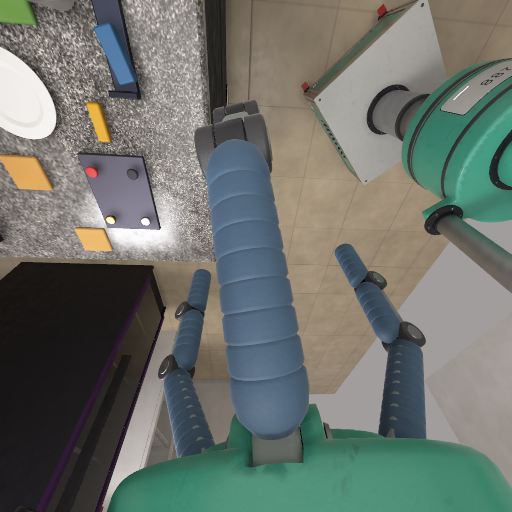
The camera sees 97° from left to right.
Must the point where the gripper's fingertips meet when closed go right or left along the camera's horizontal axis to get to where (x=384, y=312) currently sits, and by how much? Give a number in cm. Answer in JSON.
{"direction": "right", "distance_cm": 7.0}

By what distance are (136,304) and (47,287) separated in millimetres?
745

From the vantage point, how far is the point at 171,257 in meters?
0.799

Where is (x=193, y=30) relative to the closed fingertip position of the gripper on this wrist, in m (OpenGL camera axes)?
(-0.128, 0.416, -0.263)

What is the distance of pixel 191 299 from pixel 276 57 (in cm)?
145.2

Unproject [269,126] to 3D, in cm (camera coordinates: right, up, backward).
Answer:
(8.1, 78.0, -135.8)

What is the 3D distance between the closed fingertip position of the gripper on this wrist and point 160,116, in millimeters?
519

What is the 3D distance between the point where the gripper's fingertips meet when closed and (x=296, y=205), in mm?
1595

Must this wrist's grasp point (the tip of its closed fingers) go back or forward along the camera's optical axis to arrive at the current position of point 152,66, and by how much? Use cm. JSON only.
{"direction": "forward", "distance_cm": 29.5}

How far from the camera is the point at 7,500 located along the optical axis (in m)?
0.920

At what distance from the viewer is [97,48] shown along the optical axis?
44.9 centimetres

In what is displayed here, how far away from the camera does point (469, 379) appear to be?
10.336ft

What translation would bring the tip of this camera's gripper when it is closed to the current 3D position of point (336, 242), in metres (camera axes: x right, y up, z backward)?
(0.685, 0.095, -1.760)

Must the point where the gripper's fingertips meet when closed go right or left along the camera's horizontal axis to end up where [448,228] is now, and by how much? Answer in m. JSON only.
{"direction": "right", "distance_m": 0.472}

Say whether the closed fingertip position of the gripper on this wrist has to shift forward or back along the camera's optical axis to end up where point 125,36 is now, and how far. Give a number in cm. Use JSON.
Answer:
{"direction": "forward", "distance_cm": 25.6}

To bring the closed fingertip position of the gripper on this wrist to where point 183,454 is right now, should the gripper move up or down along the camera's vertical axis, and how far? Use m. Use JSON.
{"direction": "down", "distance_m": 0.103}

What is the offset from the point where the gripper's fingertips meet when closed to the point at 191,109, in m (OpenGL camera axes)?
(-0.155, 0.316, -0.345)

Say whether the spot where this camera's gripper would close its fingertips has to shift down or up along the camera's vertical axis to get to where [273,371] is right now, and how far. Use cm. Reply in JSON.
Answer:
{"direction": "down", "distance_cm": 4.1}

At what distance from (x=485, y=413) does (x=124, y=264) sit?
4.699 m

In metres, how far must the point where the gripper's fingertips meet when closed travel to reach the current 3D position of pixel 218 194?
0.127
